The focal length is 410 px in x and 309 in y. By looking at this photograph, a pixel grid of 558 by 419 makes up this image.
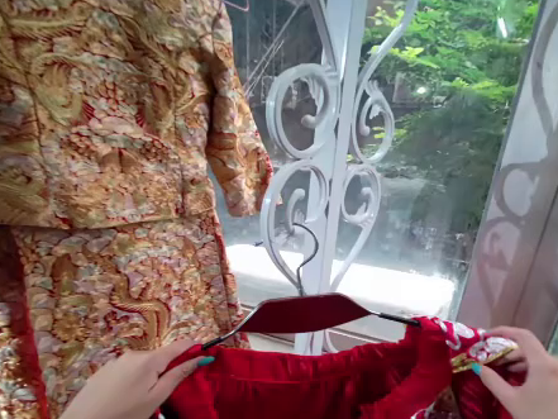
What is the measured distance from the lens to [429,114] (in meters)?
3.524

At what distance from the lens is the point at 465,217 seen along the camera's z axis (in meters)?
0.628

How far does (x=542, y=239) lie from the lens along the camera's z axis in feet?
1.819

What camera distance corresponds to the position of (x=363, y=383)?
0.379 metres

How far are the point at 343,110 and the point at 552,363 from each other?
1.120 feet

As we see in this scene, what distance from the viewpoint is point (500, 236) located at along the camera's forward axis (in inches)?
23.08

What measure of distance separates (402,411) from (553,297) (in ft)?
1.233

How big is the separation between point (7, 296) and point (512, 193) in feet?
2.244

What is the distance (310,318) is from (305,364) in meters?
0.072

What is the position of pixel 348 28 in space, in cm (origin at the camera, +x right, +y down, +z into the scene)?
(6.2, -19.4, 37.2)

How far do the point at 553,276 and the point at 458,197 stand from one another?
21.6 centimetres

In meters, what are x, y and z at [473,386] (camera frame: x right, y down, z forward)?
(0.202, 0.240, 0.362)

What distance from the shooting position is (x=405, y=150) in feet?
12.872

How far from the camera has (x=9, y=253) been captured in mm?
493

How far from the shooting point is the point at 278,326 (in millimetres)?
348

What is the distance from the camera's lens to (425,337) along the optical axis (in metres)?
0.353

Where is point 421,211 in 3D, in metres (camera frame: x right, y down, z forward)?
(0.243, 0.006, 0.668)
